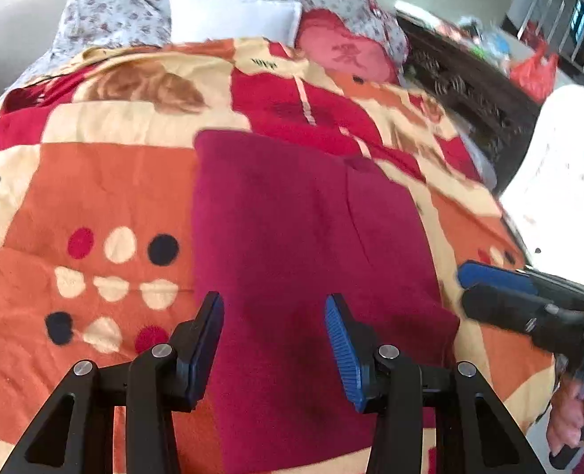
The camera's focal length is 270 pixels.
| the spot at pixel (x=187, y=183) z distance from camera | 26 centimetres |
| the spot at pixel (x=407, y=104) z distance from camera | 67 centimetres |
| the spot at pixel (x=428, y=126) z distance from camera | 62 centimetres |
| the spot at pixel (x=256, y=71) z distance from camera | 45 centimetres |
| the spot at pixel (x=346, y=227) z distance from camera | 21 centimetres |
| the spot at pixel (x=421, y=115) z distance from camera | 66 centimetres |
